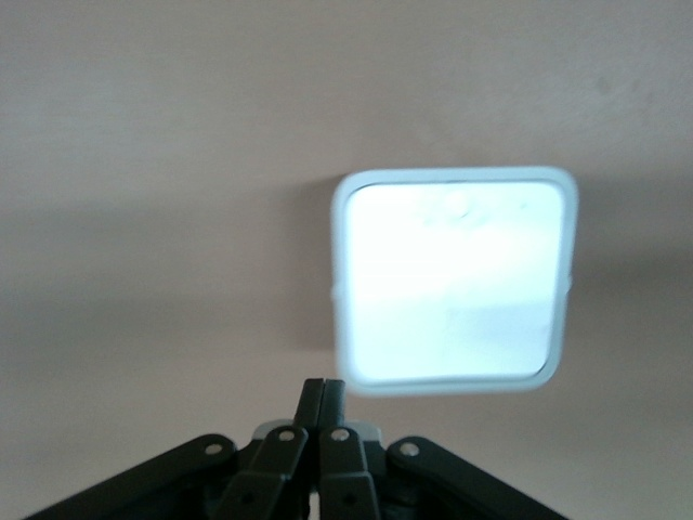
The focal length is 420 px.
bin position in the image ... (453, 277)
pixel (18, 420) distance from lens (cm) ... 40.7
